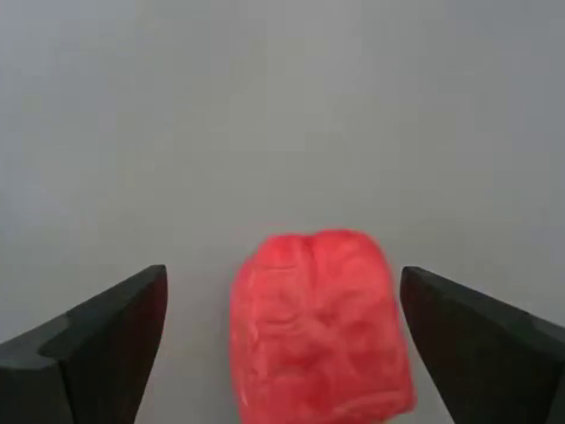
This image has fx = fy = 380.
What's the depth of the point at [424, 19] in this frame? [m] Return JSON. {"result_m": 0.250}
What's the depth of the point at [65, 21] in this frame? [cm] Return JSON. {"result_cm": 20.5}
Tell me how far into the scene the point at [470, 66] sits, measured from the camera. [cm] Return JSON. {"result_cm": 24.6}
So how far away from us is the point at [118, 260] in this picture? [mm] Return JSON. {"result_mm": 177}
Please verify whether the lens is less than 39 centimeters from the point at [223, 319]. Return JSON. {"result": true}
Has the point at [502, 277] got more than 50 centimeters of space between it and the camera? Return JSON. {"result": false}
